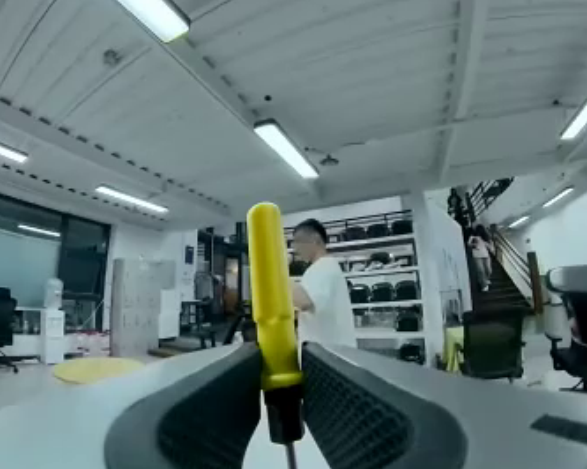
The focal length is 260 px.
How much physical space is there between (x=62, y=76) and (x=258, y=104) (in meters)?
1.810

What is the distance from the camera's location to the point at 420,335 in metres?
3.280

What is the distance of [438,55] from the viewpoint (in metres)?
1.738

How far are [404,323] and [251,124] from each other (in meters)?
3.066

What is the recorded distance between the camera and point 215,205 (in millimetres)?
4905

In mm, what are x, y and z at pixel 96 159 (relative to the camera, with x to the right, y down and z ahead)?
(-2416, -890, 2690)

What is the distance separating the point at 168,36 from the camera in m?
1.126

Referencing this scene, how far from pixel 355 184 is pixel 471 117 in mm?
2075

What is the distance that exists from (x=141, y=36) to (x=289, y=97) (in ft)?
4.523

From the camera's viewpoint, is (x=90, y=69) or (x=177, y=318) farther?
(x=177, y=318)

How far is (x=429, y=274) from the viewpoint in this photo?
3.497 m

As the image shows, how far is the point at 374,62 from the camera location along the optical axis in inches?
72.83

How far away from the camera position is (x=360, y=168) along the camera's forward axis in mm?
3751

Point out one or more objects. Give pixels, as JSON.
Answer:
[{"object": "screwdriver", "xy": [265, 267]}]

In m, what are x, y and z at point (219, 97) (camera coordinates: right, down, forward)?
(-0.572, -1.065, 1.863)

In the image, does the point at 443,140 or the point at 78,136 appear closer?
the point at 78,136

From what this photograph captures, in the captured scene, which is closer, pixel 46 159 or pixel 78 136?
pixel 78 136

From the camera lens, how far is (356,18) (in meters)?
1.457
